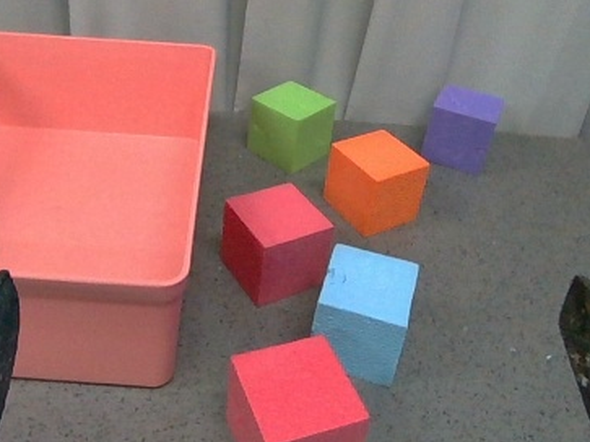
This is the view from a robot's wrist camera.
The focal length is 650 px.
Question: In this picture, how far from the camera is the point at x=278, y=426?
[1] 62.5 centimetres
[2] 34.0 centimetres
[3] 18.4 centimetres
[4] 115.1 centimetres
Answer: [2]

Question: distance camera the point at x=309, y=390
[1] 35.9 centimetres
[2] 16.7 centimetres
[3] 77.1 centimetres
Answer: [1]

Question: Tell me the distance between the camera and the point at x=576, y=41.
[1] 19.3 centimetres
[2] 129.4 centimetres
[3] 36.4 centimetres
[4] 68.6 centimetres
Answer: [4]

Question: How far back is the point at x=275, y=65 relative to the point at x=501, y=294, as seen by the camera?
[1] 15.7 centimetres
[2] 7.4 centimetres
[3] 3.5 centimetres
[4] 33.4 centimetres
Answer: [1]

